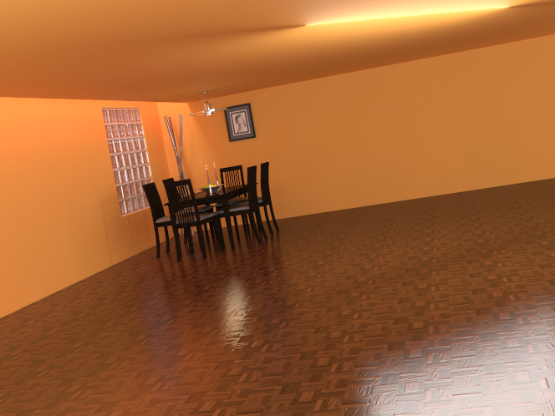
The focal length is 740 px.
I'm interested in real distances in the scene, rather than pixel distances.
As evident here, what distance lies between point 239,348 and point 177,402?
2.32ft

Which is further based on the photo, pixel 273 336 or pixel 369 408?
pixel 273 336

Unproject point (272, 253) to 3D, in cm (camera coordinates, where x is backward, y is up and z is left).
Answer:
(-691, -42, 4)

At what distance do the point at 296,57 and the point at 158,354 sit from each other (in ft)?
10.7

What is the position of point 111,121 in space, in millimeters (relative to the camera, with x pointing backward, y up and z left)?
(-8538, 998, 1907)

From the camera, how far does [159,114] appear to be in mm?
9928

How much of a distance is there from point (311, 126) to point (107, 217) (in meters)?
2.92

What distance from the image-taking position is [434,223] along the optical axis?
6991mm

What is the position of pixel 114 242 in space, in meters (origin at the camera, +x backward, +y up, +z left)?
(-8.17, -0.37, 1.77)

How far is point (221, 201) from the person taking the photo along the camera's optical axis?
760 cm

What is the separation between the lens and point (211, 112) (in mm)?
8413

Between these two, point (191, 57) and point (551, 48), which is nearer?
point (191, 57)

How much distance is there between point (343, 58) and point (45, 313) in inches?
142

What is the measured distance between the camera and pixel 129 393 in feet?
11.4

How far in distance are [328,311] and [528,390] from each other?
5.86 ft

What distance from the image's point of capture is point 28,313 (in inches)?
238

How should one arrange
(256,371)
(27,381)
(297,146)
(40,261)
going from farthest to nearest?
(297,146), (40,261), (27,381), (256,371)

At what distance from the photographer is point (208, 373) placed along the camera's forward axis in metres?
3.56

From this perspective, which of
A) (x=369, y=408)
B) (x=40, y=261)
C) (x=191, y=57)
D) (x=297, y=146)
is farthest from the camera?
(x=297, y=146)

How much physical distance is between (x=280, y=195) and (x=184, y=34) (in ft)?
18.4

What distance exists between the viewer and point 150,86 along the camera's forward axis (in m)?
6.83

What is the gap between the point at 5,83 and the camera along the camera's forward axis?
4.97 meters

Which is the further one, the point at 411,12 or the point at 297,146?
the point at 297,146
